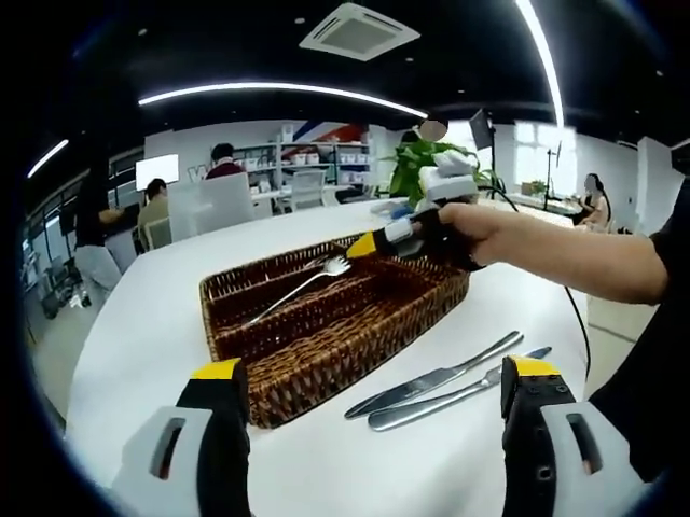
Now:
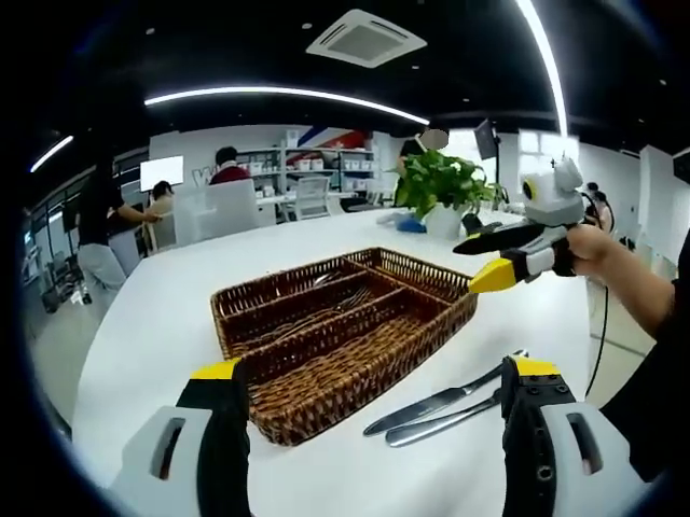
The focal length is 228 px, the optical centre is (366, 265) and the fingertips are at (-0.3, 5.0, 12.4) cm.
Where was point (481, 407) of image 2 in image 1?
[472, 389]
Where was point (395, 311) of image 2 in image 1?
[383, 292]
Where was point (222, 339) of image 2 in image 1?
[207, 320]
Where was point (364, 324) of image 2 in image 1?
[351, 305]
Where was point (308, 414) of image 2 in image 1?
[285, 391]
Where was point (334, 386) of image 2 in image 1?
[311, 361]
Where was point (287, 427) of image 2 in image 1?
[263, 405]
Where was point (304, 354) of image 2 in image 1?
[288, 335]
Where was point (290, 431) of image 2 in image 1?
[267, 411]
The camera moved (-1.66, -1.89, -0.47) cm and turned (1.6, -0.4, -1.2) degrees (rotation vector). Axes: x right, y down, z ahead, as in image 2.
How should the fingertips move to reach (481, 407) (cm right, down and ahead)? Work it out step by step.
Match in image 1: (472, 389)
Lens distortion: too large to triangulate
Depth by eye ≈ 17.4 cm
Right of the camera ≈ 11.4 cm
Down from the camera ≈ 14.2 cm
Offset = (right, down, depth) - fingertips = (11.4, 14.2, 17.4) - (-0.3, 5.0, 12.4) = (11.7, 9.2, 5.0) cm
Would closing now pinch that exact spot? no
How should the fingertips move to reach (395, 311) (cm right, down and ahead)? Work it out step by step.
Match in image 1: (383, 292)
Lens distortion: too large to triangulate
Depth by eye ≈ 32.0 cm
Right of the camera ≈ 4.0 cm
Down from the camera ≈ 6.7 cm
Offset = (right, down, depth) - fingertips = (4.0, 6.7, 32.0) - (-0.3, 5.0, 12.4) = (4.3, 1.7, 19.6) cm
Would closing now pinch that exact spot? no
